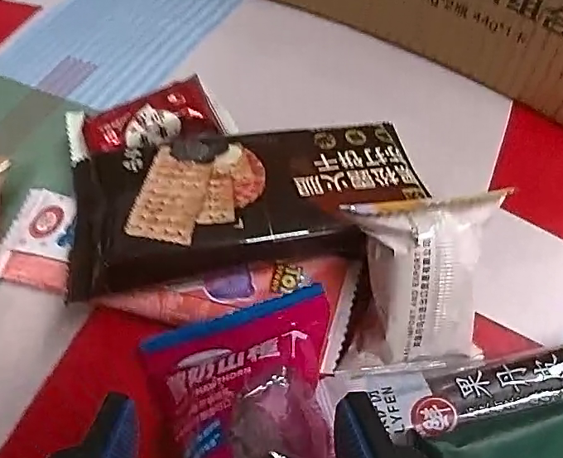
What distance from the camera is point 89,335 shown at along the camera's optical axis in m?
0.16

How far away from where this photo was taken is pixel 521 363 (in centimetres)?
14.2

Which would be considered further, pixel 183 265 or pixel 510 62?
pixel 510 62

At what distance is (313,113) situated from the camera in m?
0.21

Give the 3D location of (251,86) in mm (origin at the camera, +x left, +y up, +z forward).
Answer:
(12, 62, 217)

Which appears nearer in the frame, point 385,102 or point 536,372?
point 536,372

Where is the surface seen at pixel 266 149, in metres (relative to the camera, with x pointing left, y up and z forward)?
(0.005, 0.027, 0.173)

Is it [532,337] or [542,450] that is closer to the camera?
[542,450]

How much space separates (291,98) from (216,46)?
49 millimetres

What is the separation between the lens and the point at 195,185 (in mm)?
159

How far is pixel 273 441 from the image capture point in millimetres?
115

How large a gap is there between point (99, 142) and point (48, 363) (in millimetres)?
82

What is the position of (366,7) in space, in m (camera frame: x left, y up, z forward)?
(-0.041, 0.104, 0.222)

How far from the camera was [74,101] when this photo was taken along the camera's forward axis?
0.21m

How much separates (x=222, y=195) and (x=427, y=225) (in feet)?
0.21

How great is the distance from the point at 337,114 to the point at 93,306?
0.12 meters

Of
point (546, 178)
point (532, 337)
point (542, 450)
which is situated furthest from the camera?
point (546, 178)

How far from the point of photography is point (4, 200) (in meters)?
0.18

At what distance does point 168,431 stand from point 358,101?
151 mm

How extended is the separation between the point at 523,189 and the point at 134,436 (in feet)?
0.56

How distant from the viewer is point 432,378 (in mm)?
139

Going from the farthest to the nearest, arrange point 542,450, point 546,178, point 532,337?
1. point 546,178
2. point 532,337
3. point 542,450

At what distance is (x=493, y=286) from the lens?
0.17 m
